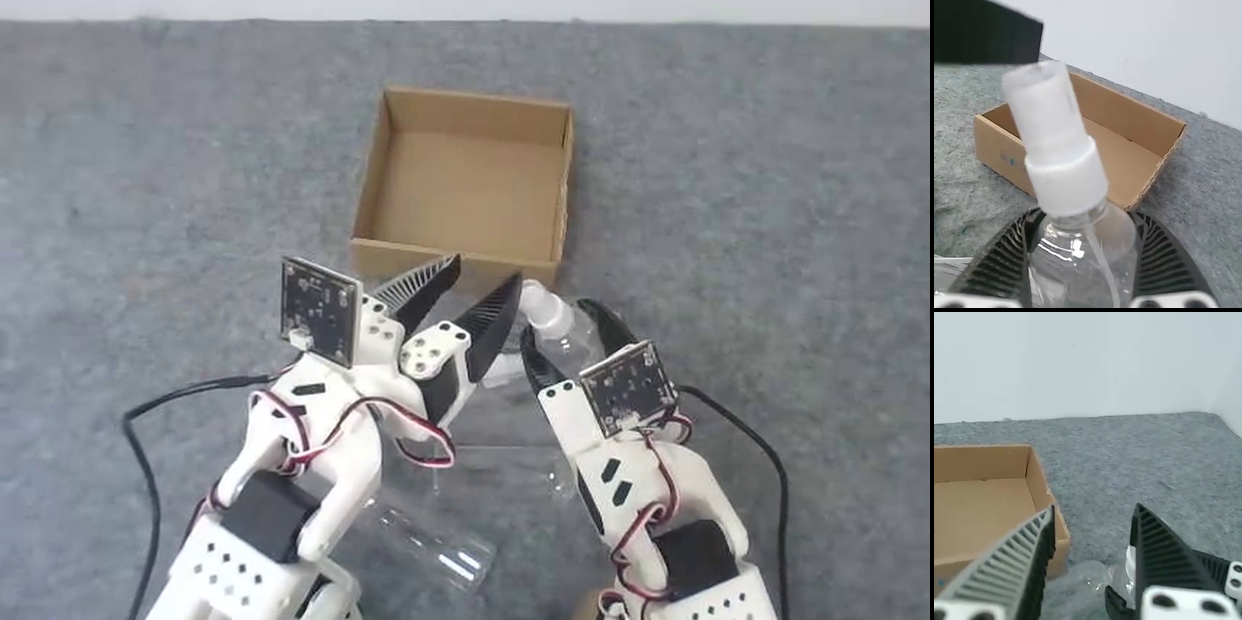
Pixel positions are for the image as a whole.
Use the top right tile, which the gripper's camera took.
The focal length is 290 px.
Is the spot at pixel (1085, 40) out past 10 inches from the camera?
A: Yes
B: No
Answer: A
How far is the spot at pixel (1001, 239) from me, looking through this camera?
A: 10.3 inches
B: 6.4 inches
C: 16.5 inches
D: 4.0 inches
Answer: D
farther from camera: the spot at pixel (1081, 276) or the spot at pixel (1000, 149)?
A: the spot at pixel (1000, 149)
B: the spot at pixel (1081, 276)
Answer: A
